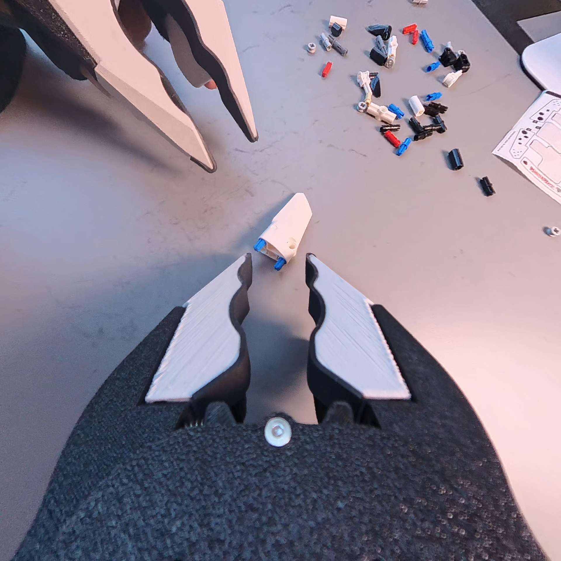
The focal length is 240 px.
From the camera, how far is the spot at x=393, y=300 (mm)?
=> 164mm
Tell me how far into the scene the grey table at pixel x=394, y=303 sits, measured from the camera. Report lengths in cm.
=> 16.4cm
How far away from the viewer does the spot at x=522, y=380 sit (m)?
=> 0.157m
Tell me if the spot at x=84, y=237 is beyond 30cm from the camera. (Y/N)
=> N
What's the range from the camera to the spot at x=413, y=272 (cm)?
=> 17.1cm
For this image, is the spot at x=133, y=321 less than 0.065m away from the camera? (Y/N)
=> N
